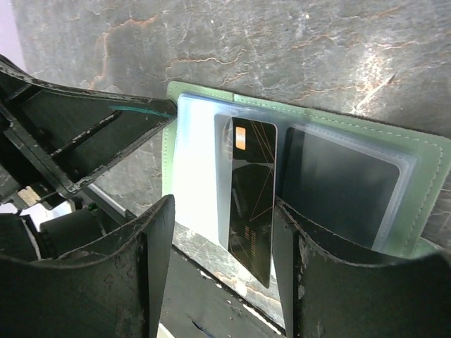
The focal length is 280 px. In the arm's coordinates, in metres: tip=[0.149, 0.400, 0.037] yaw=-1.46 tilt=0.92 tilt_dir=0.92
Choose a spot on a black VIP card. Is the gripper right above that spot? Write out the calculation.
Black VIP card: pixel (254, 137)
Spot straight below the gripper: (232, 197)
Offset right in the image ≈ 0.016 m
Offset up in the image ≈ 0.036 m
Image right, in the arm's axes = (cos(yaw), sin(yaw)) = (cos(-1.46), sin(-1.46)) = (0.111, -0.994)
Image up, in the arm's axes = (-sin(yaw), cos(yaw)) = (0.994, 0.111)
Move = offset right × image right + offset up × image up = 0.016 × (0.111, -0.994) + 0.036 × (0.994, 0.111) = (0.038, -0.012) m
Target = tip + move = (0.149, 0.400) + (0.038, -0.012) = (0.187, 0.388) m
Distance to move = √(0.038² + (-0.012)²) = 0.040 m
Lined up (within 0.02 m)? 0.040 ≥ 0.02, so no
